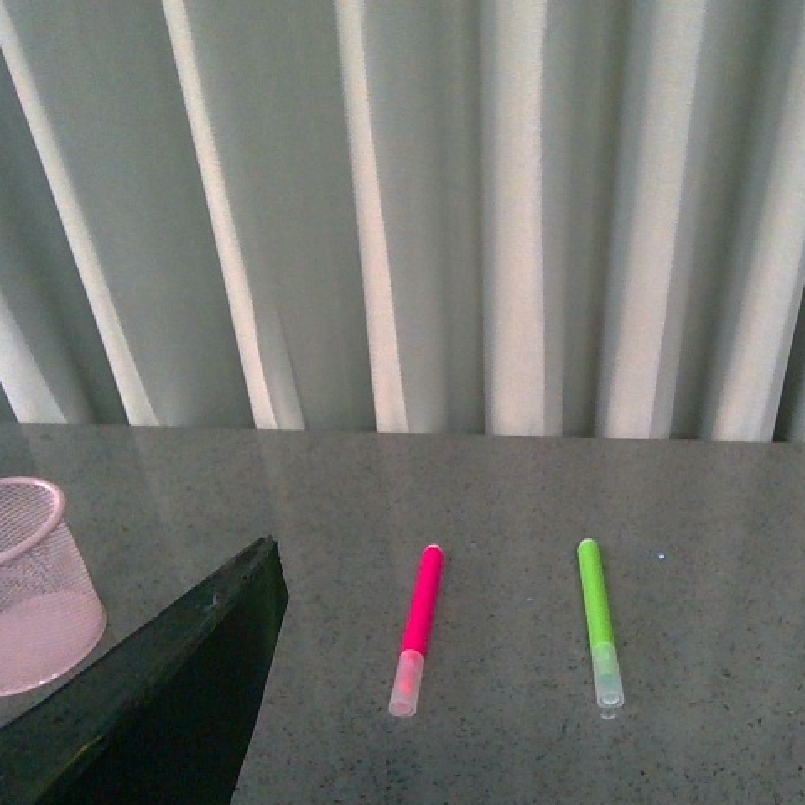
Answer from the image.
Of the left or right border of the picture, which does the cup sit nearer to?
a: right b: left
b: left
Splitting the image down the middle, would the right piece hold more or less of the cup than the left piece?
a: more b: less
b: less
